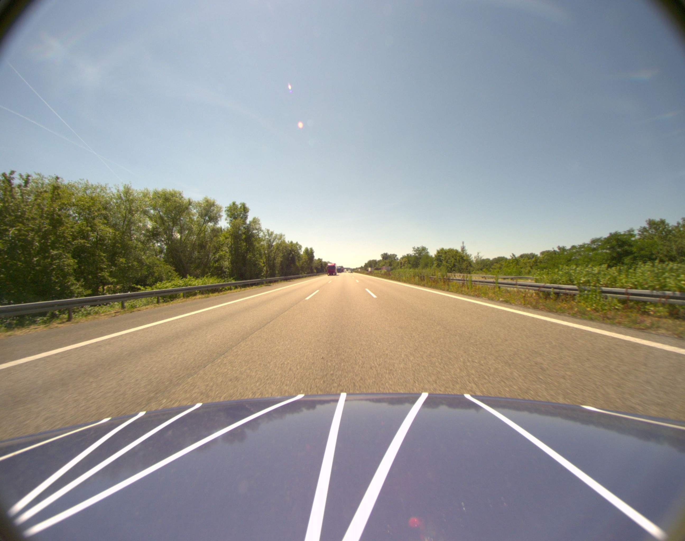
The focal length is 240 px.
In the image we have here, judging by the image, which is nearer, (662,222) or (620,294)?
(620,294)

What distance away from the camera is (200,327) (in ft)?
24.8

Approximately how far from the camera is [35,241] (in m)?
10.4

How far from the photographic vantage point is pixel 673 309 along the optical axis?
5.89 meters

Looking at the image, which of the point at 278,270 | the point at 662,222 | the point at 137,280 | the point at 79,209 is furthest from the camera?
the point at 278,270

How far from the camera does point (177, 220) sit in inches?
954

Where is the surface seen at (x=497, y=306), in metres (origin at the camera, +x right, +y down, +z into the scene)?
(6.23, 1.35, 9.75)

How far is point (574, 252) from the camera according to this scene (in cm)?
3320

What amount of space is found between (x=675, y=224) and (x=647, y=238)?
116 inches

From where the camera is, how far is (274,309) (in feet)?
34.9

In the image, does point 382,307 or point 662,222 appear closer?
point 382,307

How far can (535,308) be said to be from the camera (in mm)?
8919

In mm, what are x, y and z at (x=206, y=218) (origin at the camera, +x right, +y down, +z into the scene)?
(-14968, -5990, 26260)

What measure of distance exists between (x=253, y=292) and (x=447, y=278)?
614 inches

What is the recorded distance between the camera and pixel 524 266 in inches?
1785

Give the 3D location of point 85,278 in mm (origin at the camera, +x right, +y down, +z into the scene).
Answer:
(-15339, 286, 14268)

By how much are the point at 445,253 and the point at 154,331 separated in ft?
266

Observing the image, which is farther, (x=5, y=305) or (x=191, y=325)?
(x=5, y=305)

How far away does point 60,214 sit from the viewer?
11.7m

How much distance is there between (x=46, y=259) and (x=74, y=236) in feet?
5.43

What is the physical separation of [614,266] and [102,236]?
157ft

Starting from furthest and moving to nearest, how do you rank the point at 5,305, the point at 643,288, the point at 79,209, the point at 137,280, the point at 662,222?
the point at 662,222 > the point at 137,280 > the point at 79,209 > the point at 5,305 > the point at 643,288

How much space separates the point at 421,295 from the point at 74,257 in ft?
65.5
